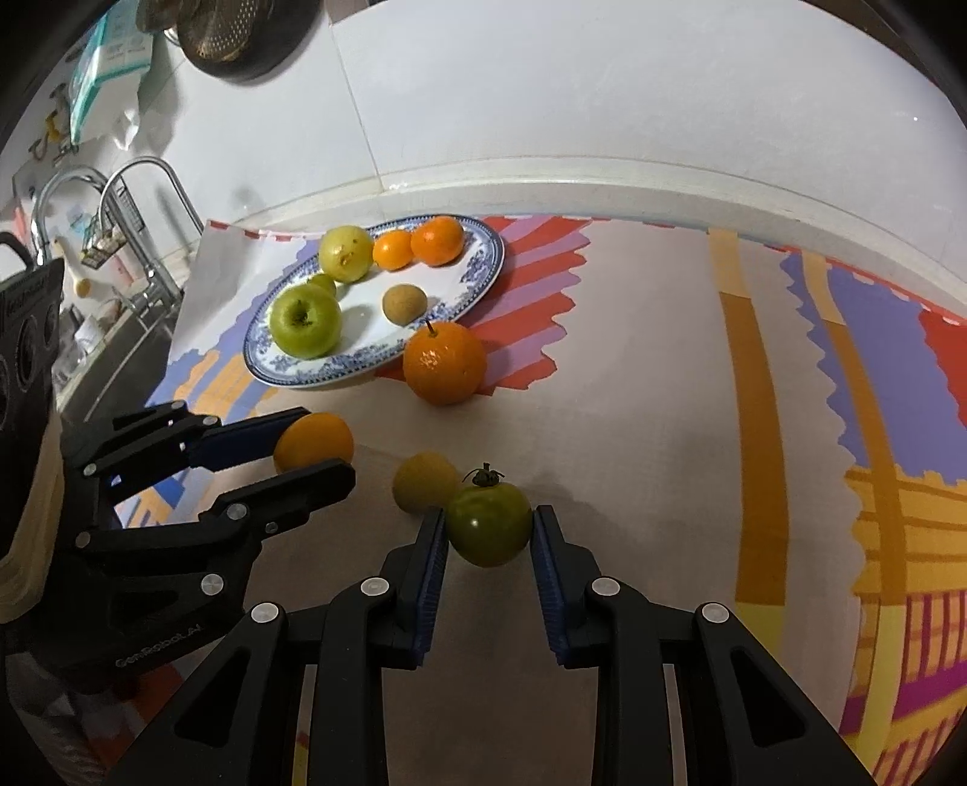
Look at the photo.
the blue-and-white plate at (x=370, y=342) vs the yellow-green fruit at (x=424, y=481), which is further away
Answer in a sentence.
The blue-and-white plate is further away.
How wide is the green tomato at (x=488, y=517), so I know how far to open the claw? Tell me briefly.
Roughly 2.6 cm.
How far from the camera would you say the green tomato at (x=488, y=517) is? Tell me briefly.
About 10.6 cm from the camera.
